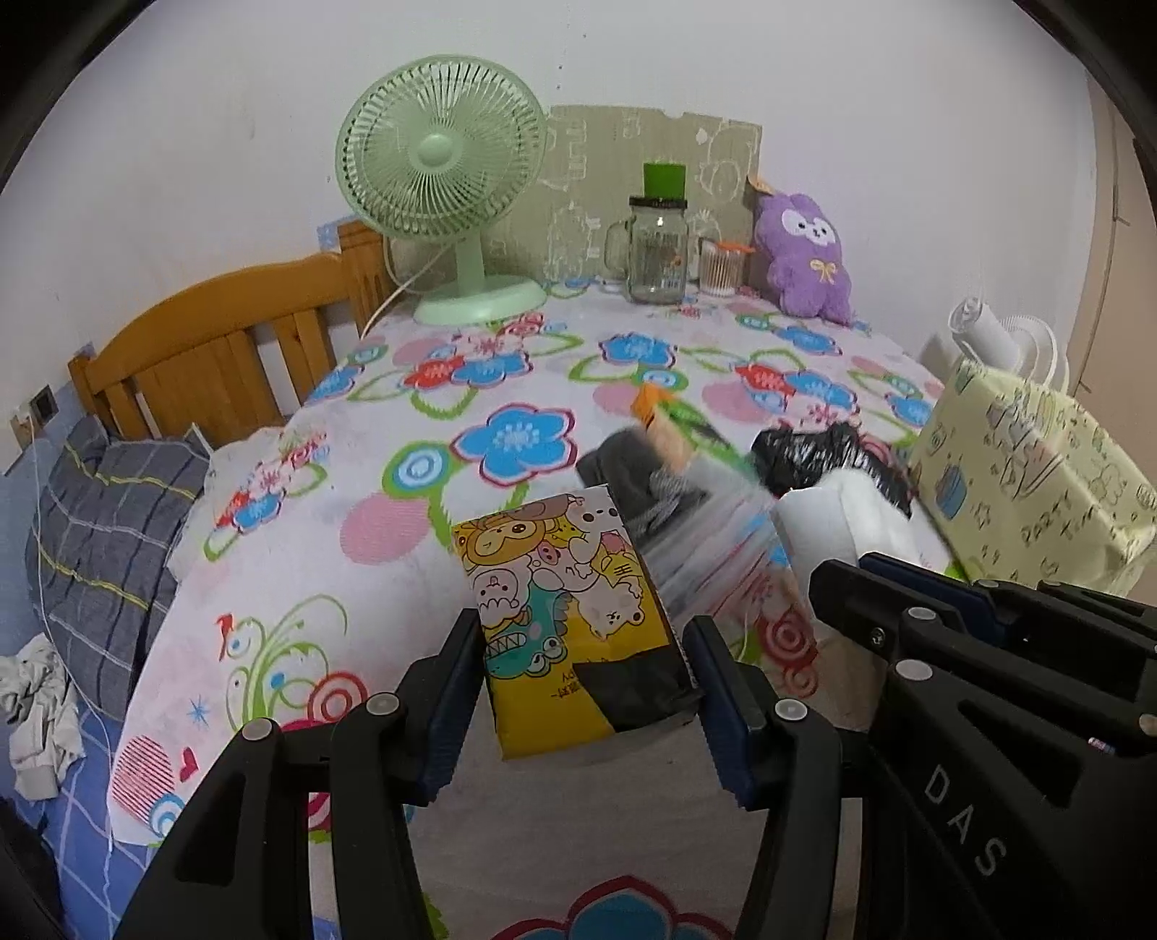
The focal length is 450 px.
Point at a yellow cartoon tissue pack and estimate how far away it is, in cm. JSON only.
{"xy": [584, 661], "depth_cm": 9.6}
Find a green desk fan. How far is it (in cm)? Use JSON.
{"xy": [443, 142], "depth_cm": 29.6}
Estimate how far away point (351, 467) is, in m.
0.276
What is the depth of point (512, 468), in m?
0.270
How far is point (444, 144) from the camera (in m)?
0.299
